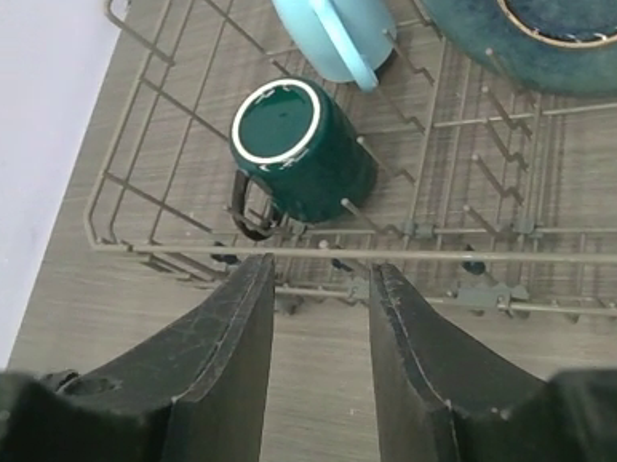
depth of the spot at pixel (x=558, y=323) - 40 centimetres
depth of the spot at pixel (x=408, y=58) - 55 centimetres
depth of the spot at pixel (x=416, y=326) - 10 centimetres
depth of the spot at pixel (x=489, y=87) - 49 centimetres
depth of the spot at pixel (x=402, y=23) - 56 centimetres
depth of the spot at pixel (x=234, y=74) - 68 centimetres
